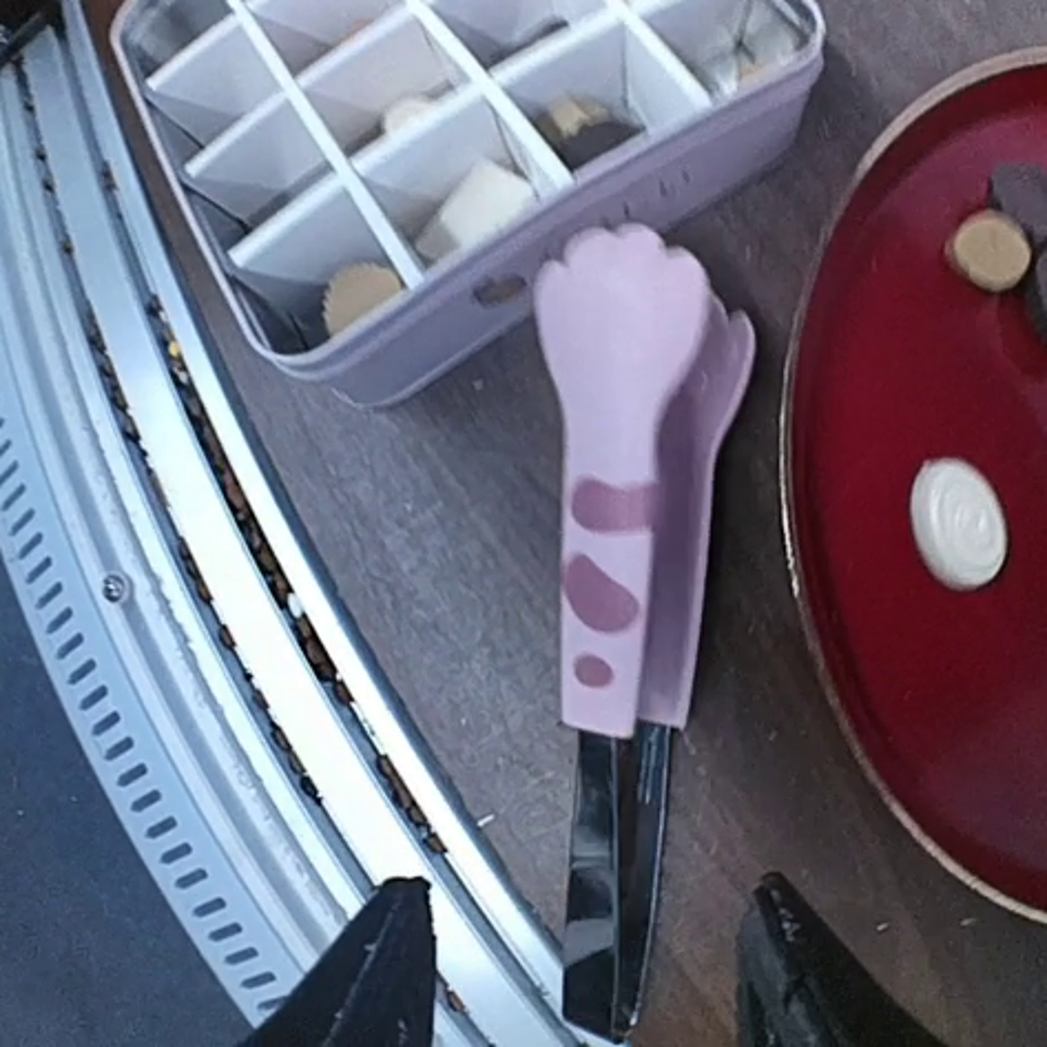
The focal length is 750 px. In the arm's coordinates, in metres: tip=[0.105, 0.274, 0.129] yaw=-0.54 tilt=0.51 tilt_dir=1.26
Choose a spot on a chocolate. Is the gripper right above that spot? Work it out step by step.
Chocolate: at (1025, 193)
Spot straight below the gripper: (634, 731)
Error right in the picture ≈ 0.131 m
Error up in the picture ≈ 0.160 m
Picture right, in the arm's axes = (cos(yaw), sin(yaw)) = (cos(-0.54), sin(-0.54)) = (0.858, -0.514)
Picture up, in the arm's axes = (-sin(yaw), cos(yaw)) = (0.514, 0.858)
Move = error right * picture right + error up * picture up = 0.131 * (0.858, -0.514) + 0.160 * (0.514, 0.858) = (0.195, 0.070) m
Target = tip + move = (0.105, 0.274) + (0.195, 0.070) = (0.300, 0.344) m
Length of the move = sqrt(0.195^2 + 0.070^2) = 0.207 m
Lined up (within 0.02 m)? 0.207 >= 0.02, so no
